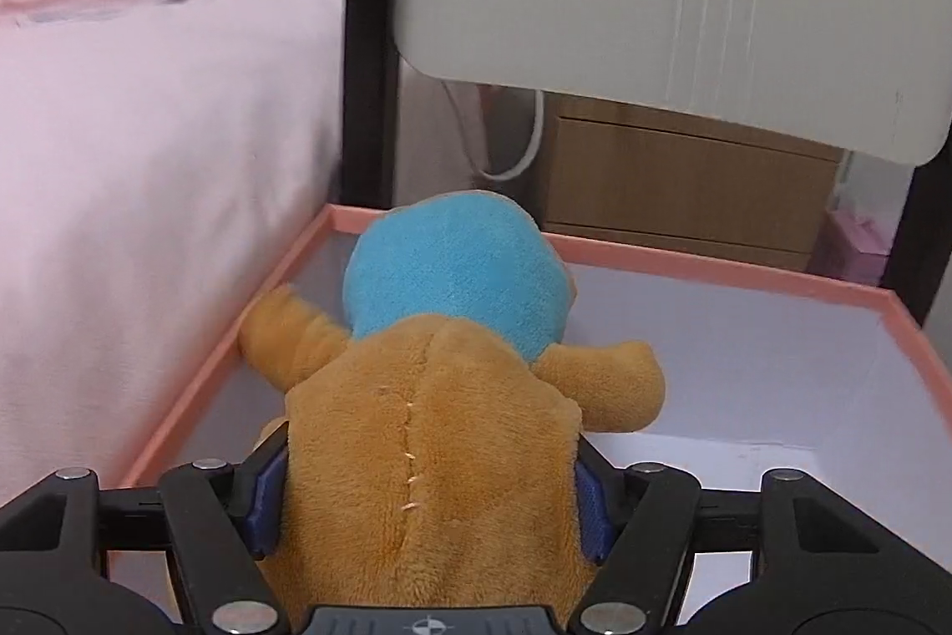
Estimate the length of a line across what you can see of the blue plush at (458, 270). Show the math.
True size ≈ 7.6 cm
Opposite edges: (351, 255), (570, 286)
Apparent size = √((570 - 351)² + (286 - 255)²) = 221 px
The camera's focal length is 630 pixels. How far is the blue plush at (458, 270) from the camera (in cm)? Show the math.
Depth = focal length · true size / apparent size = 630 · 7.6 / 221 = 21.7 cm
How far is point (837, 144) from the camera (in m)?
0.268
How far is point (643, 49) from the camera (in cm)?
27.0
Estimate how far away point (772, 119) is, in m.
0.272
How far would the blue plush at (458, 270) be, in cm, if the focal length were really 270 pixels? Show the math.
Depth = focal length · true size / apparent size = 270 · 7.6 / 221 = 9.3 cm
